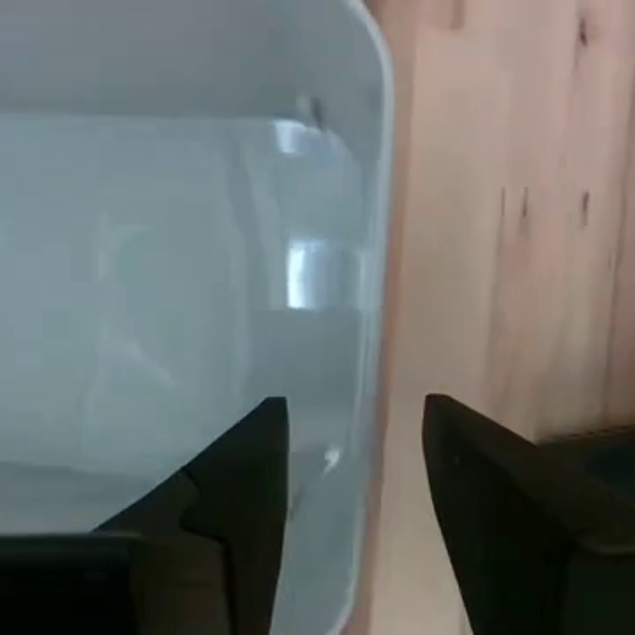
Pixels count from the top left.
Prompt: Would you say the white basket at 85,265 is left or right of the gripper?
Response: left

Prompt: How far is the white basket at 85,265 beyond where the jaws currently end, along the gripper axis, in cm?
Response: 18.5 centimetres

